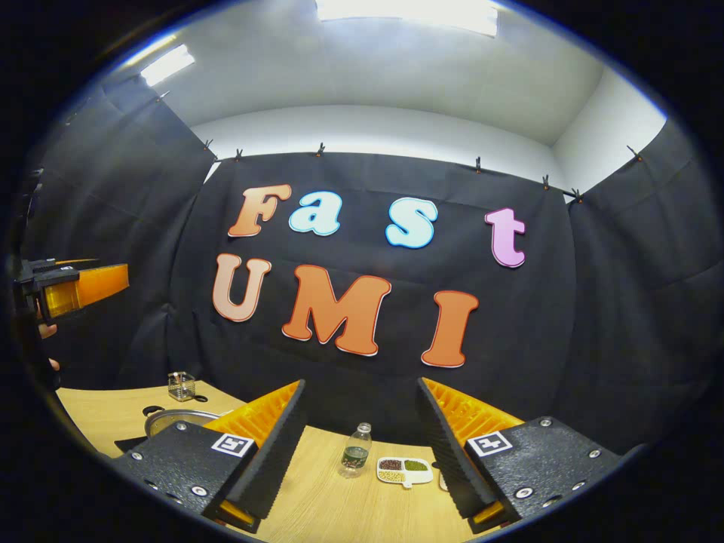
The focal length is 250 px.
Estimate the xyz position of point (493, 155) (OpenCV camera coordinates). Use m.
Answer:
(0.830, -0.837, 1.194)

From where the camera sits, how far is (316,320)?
0.710 meters

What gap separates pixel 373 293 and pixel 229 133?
1717 millimetres

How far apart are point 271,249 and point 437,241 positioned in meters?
0.541

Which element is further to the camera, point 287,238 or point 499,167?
point 499,167

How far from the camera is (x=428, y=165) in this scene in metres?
0.762

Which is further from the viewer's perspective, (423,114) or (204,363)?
(423,114)

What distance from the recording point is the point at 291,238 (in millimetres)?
774

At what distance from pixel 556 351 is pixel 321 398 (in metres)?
0.818

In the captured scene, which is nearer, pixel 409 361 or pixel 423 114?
pixel 409 361

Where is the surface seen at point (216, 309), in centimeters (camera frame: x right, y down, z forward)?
(-53.6, 15.6, 76.4)

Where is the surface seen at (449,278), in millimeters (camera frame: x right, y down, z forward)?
(258, 23, 673)

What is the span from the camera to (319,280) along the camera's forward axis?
2.386 ft

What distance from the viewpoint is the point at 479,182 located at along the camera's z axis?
0.716 m

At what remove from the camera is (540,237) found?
2.120ft

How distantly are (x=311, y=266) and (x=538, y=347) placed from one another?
80.0 centimetres

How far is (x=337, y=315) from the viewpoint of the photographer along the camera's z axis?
0.703 m

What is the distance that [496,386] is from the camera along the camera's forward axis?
60.0cm

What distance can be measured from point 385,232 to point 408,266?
5.55 inches

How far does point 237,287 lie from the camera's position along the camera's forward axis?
775 mm

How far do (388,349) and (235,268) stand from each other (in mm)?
609
